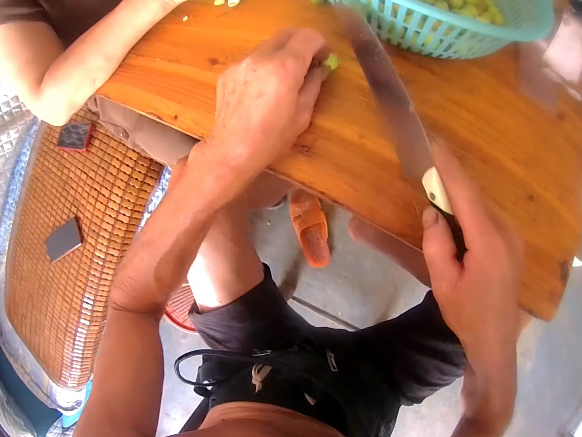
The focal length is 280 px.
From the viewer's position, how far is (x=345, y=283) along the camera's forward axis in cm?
87.1

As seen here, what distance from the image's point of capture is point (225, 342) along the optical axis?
15.62 inches

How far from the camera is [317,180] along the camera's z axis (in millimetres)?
237

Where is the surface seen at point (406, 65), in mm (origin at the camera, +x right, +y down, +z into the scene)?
(119, -153, 232)

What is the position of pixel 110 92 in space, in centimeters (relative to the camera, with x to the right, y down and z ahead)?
(-23.0, -16.2, 27.4)

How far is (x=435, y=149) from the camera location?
17.1cm

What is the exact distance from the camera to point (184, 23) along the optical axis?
26.8 cm

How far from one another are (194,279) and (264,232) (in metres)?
0.56

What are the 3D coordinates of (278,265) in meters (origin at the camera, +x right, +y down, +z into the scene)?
(-0.042, 0.154, 0.907)

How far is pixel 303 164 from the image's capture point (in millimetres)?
240

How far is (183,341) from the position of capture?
0.94 meters

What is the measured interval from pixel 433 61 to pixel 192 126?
0.26m

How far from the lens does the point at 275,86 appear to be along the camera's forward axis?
17.7cm

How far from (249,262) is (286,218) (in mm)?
506

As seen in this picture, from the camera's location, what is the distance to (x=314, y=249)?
0.87 meters
